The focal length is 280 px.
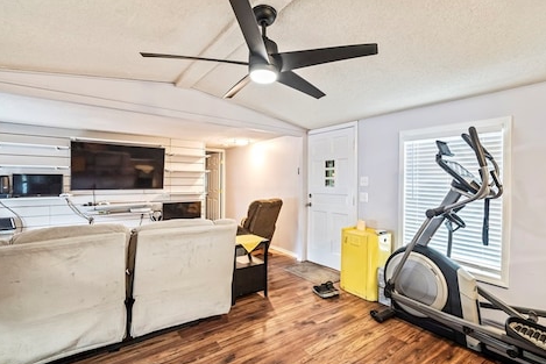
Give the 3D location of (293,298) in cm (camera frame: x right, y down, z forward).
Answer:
(26, 135, 323)

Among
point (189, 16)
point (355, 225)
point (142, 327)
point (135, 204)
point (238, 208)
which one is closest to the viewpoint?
point (189, 16)

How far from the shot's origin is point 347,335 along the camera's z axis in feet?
8.03

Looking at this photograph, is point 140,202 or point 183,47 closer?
point 183,47

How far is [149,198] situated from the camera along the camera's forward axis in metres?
5.44

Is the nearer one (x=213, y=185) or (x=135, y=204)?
(x=135, y=204)

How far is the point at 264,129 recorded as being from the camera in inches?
168

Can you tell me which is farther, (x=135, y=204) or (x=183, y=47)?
(x=135, y=204)

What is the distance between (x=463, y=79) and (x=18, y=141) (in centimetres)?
588

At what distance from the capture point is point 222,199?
23.2 feet

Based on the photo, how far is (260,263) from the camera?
340 cm

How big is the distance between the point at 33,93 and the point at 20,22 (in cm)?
122

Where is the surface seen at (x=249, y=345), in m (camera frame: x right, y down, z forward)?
(-0.18, 1.36, 2.33)

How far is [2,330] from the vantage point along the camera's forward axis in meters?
1.90

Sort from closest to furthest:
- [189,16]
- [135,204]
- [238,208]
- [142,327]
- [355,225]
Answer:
[189,16]
[142,327]
[355,225]
[135,204]
[238,208]

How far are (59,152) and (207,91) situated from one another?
2902mm

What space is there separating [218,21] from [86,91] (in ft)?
6.35

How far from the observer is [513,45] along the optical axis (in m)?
1.80

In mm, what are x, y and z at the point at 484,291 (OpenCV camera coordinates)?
(1741, 893, 2153)

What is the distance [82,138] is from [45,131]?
48 cm

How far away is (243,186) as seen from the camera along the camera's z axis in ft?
21.0

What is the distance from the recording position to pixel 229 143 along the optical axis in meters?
6.11

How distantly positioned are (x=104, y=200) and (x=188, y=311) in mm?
3393
